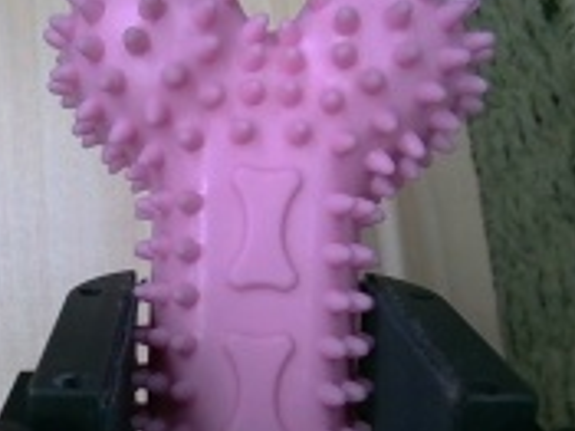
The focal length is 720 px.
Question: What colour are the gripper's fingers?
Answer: black

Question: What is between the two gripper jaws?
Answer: a spiky bone-shaped toy

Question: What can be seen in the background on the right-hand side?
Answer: There is a green, rough-textured surface that looks like a rug or carpet.

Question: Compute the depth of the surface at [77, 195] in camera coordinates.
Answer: 23.0 centimeters

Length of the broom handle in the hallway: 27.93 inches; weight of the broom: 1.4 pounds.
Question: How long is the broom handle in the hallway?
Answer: The broom handle is 27.93 inches long.

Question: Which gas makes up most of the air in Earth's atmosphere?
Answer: nitrogen

